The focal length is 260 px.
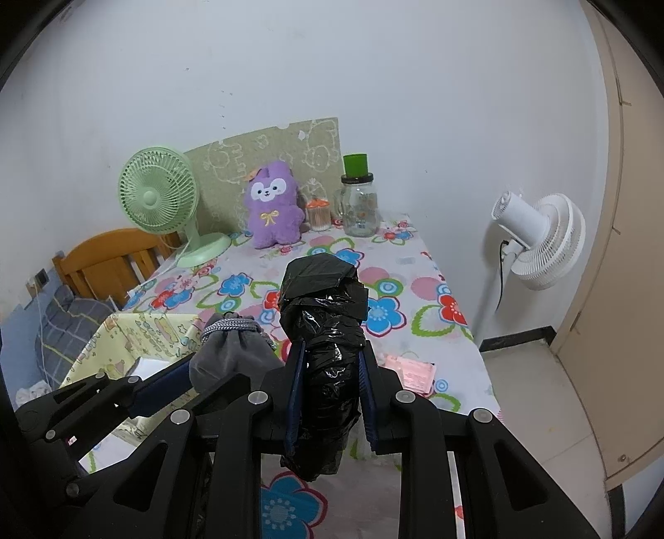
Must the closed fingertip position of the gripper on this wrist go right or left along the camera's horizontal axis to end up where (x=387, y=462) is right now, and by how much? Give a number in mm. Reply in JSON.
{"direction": "right", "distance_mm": 53}

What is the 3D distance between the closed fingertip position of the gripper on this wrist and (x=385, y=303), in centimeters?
26.5

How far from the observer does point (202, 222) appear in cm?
70.9

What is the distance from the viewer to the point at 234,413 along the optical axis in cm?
6.7

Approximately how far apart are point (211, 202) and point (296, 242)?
317 millimetres

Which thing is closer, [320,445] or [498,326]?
[320,445]

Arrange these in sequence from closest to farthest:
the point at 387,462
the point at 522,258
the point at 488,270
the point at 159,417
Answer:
1. the point at 159,417
2. the point at 387,462
3. the point at 522,258
4. the point at 488,270

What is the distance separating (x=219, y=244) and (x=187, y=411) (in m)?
0.628

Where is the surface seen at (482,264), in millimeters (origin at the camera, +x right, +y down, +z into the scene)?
(522, -68, 761)

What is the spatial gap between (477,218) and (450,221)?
92 mm

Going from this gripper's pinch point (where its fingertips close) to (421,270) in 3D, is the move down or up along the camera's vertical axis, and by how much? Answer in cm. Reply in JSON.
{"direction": "up", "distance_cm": 6.1}

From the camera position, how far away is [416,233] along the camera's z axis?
563mm

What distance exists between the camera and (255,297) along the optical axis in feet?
1.433

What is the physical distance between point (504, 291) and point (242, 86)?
1112mm

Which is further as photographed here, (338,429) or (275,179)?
(275,179)

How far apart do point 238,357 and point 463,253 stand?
790 mm

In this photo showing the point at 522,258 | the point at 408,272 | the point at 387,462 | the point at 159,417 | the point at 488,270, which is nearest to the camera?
the point at 159,417

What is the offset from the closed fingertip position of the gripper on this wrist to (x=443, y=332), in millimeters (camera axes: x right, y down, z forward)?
(151, 28, 185)

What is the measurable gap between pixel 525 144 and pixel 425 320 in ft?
2.210

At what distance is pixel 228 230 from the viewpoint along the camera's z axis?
728 millimetres

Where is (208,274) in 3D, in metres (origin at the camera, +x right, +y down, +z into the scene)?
(-0.274, -0.022, 0.535)

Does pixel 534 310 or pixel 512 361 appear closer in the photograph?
pixel 534 310

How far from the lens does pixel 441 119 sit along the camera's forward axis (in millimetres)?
518

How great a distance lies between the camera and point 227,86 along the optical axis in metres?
0.480

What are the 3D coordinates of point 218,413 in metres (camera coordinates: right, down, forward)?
(-0.038, 0.043, 0.072)

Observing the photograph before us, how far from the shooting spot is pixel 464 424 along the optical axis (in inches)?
2.57

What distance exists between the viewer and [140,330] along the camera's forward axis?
276mm
